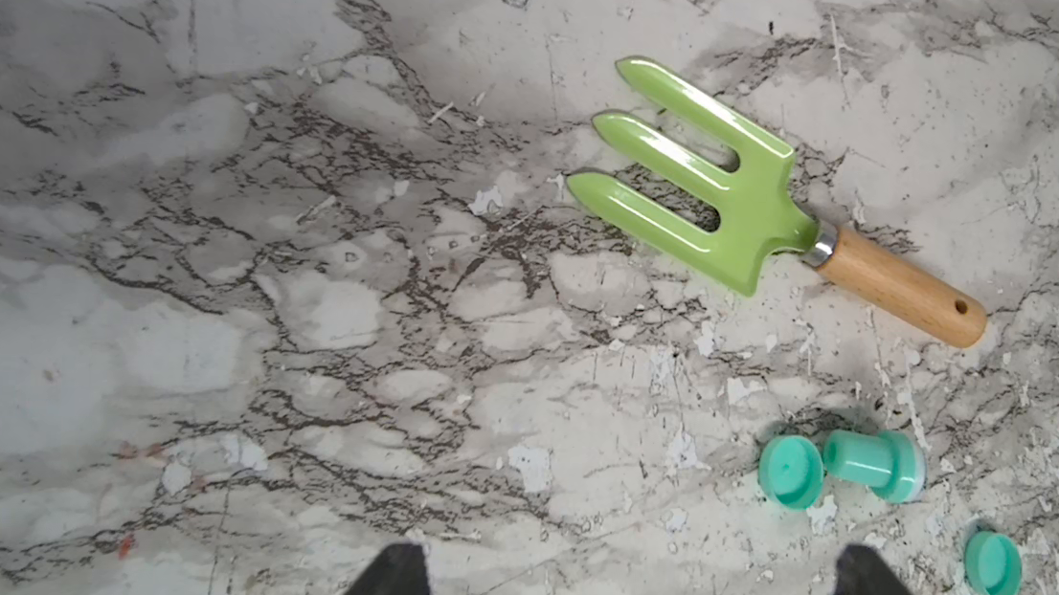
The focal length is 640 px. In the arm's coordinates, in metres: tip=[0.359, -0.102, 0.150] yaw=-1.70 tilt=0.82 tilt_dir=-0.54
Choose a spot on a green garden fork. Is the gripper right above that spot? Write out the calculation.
Green garden fork: at (762, 228)
Going straight down, the gripper lands at: (462, 470)
Offset right in the image ≈ 0.119 m
Offset up in the image ≈ 0.087 m
Image right, in the arm's axes = (cos(yaw), sin(yaw)) = (cos(-1.70), sin(-1.70)) = (-0.129, -0.992)
Image up, in the arm's axes = (-sin(yaw), cos(yaw)) = (0.992, -0.129)
Move = offset right × image right + offset up × image up = 0.119 × (-0.129, -0.992) + 0.087 × (0.992, -0.129) = (0.071, -0.129) m
Goal = tip + move = (0.359, -0.102) + (0.071, -0.129) = (0.430, -0.231) m
Length of the move = √(0.071² + (-0.129)²) = 0.147 m
Lined up (within 0.02 m)? 0.147 ≥ 0.02, so no
